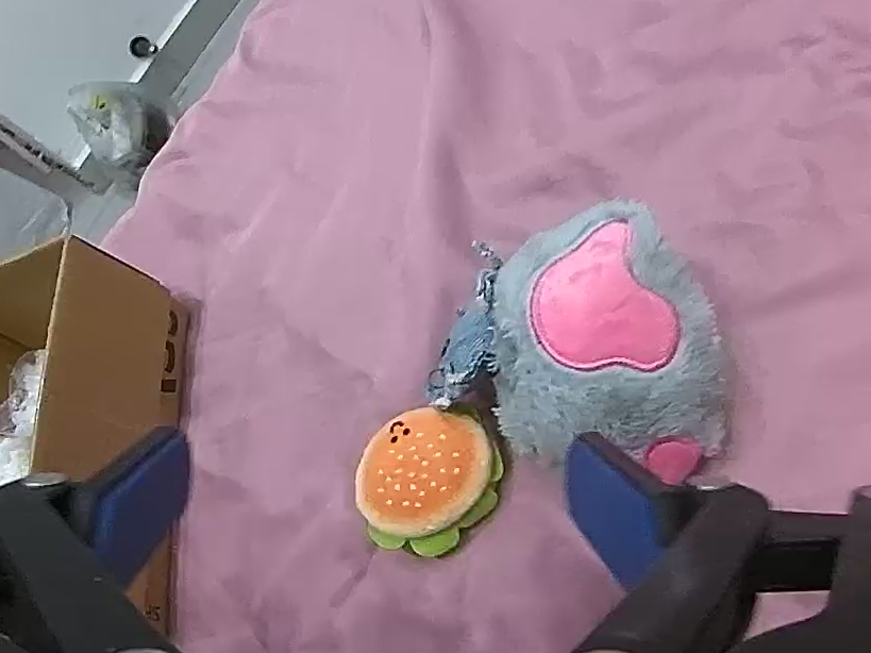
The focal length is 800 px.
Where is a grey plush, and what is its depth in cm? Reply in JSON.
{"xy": [609, 335], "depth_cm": 22.6}
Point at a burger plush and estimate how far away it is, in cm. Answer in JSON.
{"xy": [430, 480], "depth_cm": 29.0}
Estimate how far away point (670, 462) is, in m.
0.233
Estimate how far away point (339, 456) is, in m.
0.347
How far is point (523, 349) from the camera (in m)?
0.237
